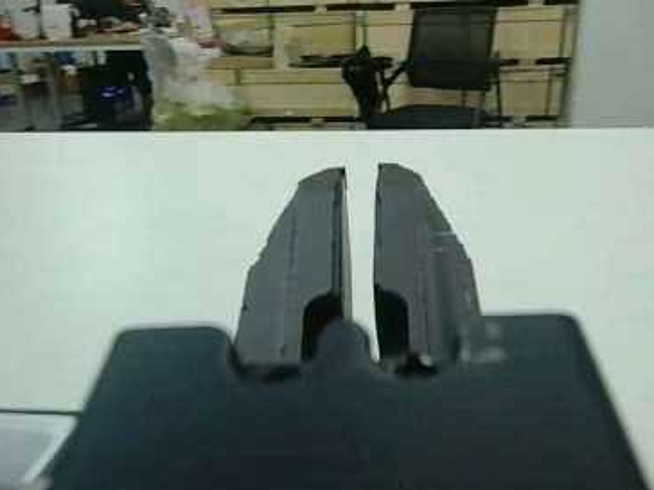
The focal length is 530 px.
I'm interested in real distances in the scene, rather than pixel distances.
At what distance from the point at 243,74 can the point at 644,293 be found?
2.47 m

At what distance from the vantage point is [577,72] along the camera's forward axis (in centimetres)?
223.5

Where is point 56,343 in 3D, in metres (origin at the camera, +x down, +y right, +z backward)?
(0.047, -0.130, -0.271)

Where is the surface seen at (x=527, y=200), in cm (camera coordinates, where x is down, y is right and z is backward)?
(-3.6, 16.3, -42.2)

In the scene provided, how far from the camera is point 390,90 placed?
2.47m

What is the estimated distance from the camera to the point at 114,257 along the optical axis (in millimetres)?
356

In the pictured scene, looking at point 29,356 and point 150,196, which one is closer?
point 29,356

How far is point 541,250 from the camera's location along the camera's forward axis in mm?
338

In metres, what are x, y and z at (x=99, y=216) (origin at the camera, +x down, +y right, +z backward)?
(-0.023, -0.177, -0.427)

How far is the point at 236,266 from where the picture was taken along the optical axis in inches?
13.25

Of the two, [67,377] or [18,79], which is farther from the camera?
[18,79]

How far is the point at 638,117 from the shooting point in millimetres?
2175

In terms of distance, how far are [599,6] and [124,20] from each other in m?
2.94

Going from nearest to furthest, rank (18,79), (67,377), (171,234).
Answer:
(67,377)
(171,234)
(18,79)

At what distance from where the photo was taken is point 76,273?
1.112ft

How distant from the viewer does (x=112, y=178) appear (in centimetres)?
51.7

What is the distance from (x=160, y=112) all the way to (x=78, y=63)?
5.979ft

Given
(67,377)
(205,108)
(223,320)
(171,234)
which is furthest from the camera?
(205,108)

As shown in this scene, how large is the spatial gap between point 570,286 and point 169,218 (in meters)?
0.29

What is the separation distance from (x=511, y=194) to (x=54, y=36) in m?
3.75

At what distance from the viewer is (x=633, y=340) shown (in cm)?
24.8

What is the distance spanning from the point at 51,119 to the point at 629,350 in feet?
13.22

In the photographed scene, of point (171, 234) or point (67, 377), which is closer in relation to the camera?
point (67, 377)
